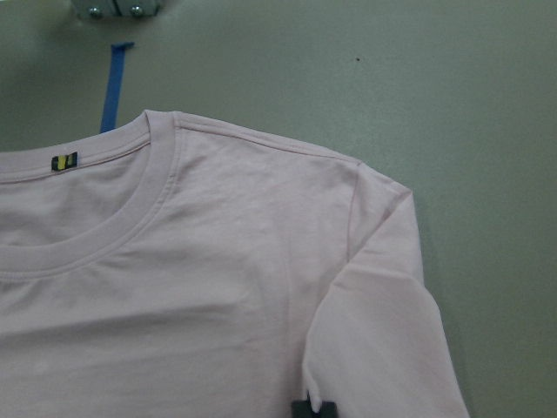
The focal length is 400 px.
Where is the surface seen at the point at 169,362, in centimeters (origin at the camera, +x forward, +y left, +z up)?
(22.3, 6.1, -8.6)

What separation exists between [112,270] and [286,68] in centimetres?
19.4

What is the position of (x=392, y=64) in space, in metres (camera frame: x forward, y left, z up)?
(0.316, -0.088, 0.112)

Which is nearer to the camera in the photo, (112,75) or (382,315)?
(382,315)

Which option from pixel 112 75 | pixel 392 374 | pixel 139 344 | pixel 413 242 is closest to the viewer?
pixel 392 374

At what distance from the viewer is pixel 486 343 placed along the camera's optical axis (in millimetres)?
230

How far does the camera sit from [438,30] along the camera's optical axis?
332mm

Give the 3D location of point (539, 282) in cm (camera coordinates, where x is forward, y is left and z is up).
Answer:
(24.5, -15.9, -4.6)

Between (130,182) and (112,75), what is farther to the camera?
(112,75)

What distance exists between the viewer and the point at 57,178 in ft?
0.878

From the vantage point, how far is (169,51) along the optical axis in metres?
0.317

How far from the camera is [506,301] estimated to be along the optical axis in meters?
0.240

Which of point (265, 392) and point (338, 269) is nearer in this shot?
point (265, 392)

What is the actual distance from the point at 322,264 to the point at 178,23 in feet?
0.760

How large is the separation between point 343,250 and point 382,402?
87 mm

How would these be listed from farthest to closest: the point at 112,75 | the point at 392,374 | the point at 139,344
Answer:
the point at 112,75, the point at 139,344, the point at 392,374

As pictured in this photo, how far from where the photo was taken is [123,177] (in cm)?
27.0

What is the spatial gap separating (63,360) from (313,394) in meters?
0.140

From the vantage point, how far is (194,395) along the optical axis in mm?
216

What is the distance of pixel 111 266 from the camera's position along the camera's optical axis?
245mm

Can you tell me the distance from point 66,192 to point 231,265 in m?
0.120

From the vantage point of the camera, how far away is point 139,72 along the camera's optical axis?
0.308 m

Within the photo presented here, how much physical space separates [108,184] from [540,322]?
0.921 ft
